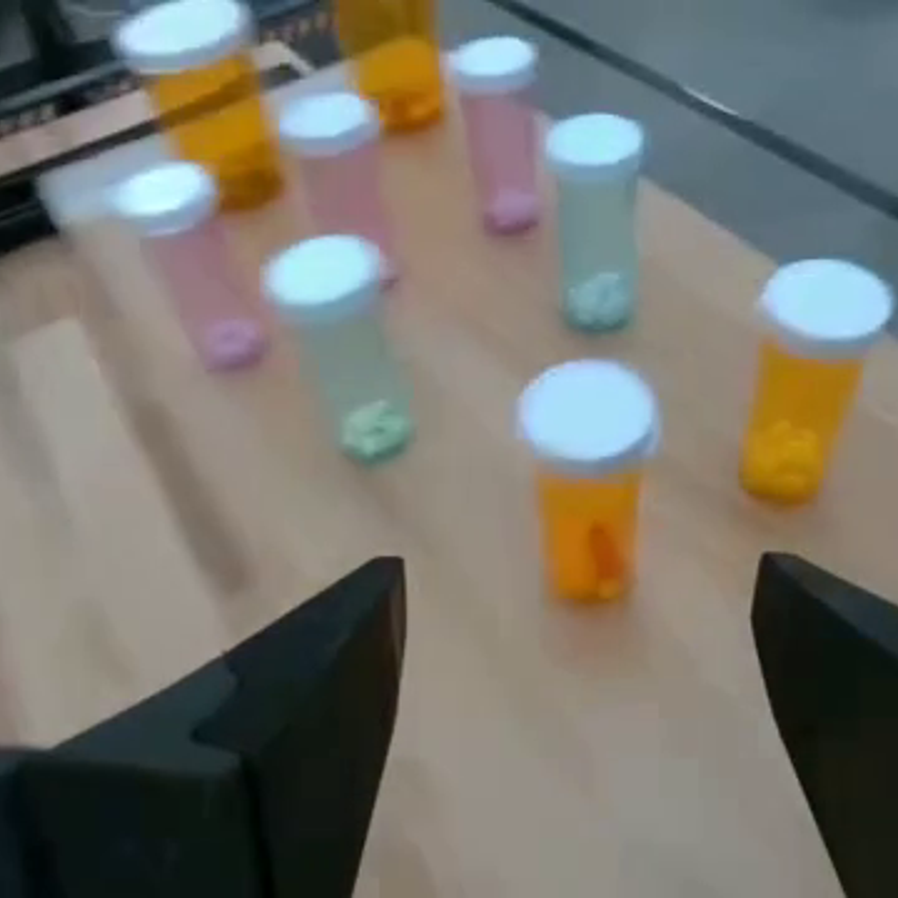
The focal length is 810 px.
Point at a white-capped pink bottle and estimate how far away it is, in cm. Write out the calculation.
Pixel: (163, 200)
Opposite edges: (149, 167), (248, 363)
Span in the image = √((248 - 149)² + (363 - 167)²) = 220 px
Actual span ≈ 6.4 cm
Distance from the camera = focal length · actual span / span in the image = 810 · 6.4 / 220 = 23.6 cm
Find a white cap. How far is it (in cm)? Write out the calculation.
Pixel: (584, 410)
Opposite edges: (520, 417), (657, 417)
Span in the image = 657 - 520 = 137 px
Actual span ≈ 2.6 cm
Distance from the camera = focal length · actual span / span in the image = 810 · 2.6 / 137 = 15.4 cm
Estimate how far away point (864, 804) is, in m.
0.079
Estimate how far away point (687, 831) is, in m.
0.163
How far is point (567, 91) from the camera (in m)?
2.396
